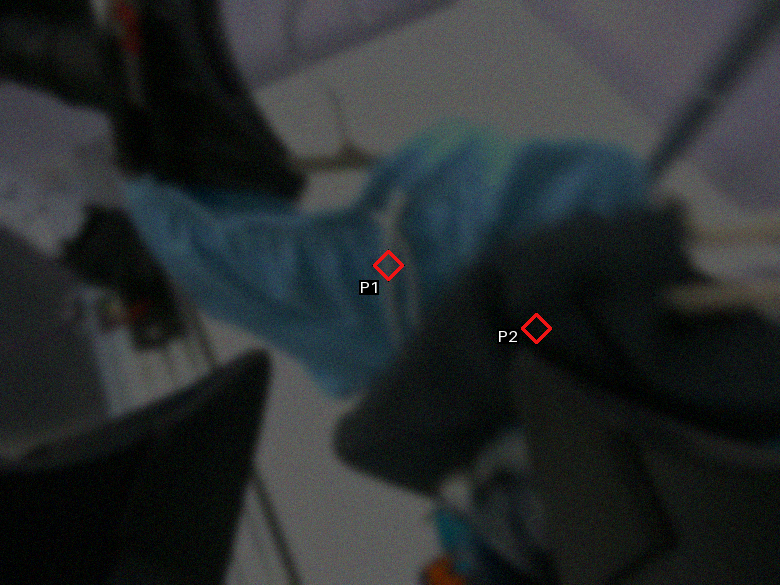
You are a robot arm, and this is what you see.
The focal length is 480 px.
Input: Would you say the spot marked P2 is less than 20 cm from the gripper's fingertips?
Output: Yes.
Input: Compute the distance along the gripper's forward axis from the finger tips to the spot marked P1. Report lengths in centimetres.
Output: 13.2 cm.
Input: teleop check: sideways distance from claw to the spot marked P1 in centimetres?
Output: Left by 0.2 cm.
